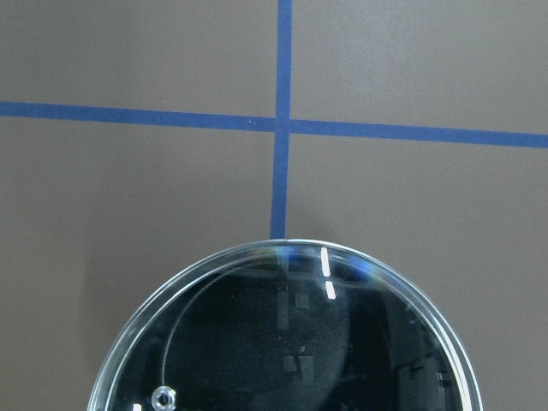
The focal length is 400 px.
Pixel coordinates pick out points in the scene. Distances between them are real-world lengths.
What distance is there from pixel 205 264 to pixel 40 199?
0.14m

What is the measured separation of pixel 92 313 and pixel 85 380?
4.2cm

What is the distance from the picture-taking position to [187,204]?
0.879 feet

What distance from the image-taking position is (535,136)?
0.29 m

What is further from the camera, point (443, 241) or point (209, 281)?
point (443, 241)

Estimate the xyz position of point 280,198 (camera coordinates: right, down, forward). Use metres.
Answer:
(0.004, -0.006, 0.272)

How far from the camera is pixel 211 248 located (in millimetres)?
266

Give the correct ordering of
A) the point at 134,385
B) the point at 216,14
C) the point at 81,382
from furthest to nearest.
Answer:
the point at 216,14 → the point at 81,382 → the point at 134,385

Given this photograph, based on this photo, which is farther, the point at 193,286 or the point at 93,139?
the point at 93,139

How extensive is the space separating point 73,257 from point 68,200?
0.04 metres

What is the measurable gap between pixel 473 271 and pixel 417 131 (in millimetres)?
105

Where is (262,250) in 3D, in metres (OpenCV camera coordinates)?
(-0.006, 0.022, 0.201)

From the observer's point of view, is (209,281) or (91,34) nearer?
(209,281)

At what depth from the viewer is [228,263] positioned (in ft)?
0.66

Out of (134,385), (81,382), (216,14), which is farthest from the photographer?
(216,14)

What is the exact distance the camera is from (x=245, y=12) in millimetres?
281

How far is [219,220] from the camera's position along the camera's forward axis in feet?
0.88

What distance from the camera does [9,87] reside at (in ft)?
0.88

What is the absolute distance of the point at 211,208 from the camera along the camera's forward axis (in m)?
0.27

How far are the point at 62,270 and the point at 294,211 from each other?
0.16 meters

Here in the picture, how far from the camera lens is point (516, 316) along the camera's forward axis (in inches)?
10.81

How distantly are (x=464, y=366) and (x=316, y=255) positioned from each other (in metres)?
0.09

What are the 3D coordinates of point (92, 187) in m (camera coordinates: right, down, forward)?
(-0.121, -0.013, 0.265)
